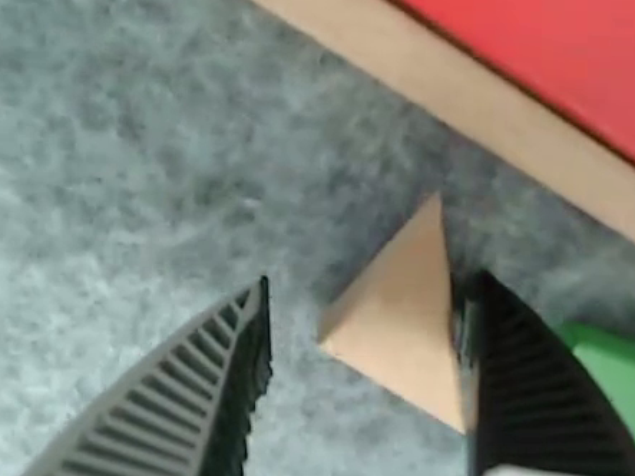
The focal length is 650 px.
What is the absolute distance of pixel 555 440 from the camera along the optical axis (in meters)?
0.085

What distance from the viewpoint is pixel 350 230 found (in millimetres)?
127

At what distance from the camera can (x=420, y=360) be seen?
12.8cm

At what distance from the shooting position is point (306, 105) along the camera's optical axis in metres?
0.116

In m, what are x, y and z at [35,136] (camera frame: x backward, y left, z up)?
(-0.119, 0.052, 0.019)

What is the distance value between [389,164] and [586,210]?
36 mm

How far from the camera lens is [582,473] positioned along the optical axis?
8.0cm

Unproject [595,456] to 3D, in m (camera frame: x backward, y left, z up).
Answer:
(-0.083, -0.035, -0.027)

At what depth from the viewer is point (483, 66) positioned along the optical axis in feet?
0.349

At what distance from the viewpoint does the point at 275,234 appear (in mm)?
128

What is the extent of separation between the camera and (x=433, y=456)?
146mm

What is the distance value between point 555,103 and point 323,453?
0.289 feet

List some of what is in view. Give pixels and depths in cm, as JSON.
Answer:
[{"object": "small tan wooden triangle", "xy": [400, 320], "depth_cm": 12.5}]

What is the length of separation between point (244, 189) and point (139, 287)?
0.030 metres

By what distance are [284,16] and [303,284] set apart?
0.179ft
